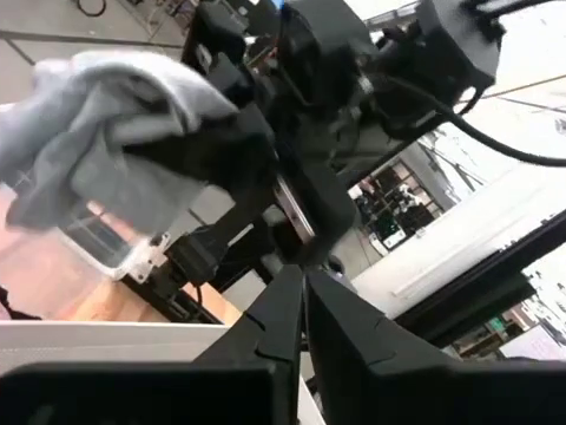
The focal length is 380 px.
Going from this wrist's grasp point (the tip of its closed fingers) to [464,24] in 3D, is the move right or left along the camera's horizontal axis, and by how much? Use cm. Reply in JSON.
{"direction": "right", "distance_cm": 9.9}

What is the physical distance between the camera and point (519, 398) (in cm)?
3.6

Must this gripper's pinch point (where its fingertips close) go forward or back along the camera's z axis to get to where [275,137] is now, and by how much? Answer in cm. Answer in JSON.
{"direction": "forward", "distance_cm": 11.2}

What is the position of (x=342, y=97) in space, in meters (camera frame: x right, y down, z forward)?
(0.035, -0.067, 0.226)

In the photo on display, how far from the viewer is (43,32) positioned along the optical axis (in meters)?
2.813

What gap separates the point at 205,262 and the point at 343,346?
57.6 cm

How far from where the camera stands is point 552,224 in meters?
0.621

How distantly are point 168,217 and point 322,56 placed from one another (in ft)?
0.415

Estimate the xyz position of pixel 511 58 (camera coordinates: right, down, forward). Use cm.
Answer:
(236.8, -159.9, 404.0)

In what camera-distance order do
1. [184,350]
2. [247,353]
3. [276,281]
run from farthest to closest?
1. [184,350]
2. [276,281]
3. [247,353]

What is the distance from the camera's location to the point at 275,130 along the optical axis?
224mm

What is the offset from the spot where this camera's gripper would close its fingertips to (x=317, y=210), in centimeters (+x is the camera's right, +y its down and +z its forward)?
(1.3, -2.1, 10.5)

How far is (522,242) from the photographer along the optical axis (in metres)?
0.633

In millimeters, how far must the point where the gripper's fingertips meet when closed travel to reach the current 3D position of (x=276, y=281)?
18

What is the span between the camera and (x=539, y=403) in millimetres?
37

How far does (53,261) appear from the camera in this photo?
0.477 meters

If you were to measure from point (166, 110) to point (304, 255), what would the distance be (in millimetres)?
108

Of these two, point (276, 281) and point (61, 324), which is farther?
point (61, 324)

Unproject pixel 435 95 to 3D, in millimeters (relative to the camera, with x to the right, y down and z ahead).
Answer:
(95, -73, 241)

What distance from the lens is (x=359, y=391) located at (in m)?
0.063

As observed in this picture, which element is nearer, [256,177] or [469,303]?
[256,177]

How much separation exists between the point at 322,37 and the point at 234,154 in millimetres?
80

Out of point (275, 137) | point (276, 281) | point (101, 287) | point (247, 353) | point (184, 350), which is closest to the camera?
point (247, 353)

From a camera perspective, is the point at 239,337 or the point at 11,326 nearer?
the point at 239,337

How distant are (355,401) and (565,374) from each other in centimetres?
3.7

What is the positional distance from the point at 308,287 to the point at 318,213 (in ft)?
0.399

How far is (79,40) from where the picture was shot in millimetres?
3189
